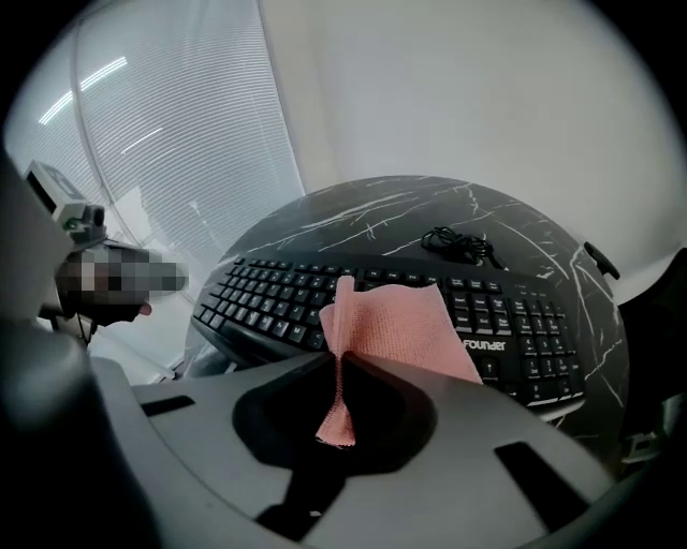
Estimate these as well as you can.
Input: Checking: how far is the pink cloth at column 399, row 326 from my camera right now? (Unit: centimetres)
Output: 12 centimeters
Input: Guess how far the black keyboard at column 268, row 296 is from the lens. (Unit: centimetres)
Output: 17 centimeters
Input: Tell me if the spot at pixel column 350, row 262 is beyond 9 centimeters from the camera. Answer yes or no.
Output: yes
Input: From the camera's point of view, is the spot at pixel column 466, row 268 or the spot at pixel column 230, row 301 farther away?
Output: the spot at pixel column 230, row 301
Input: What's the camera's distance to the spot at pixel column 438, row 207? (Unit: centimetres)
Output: 30 centimeters
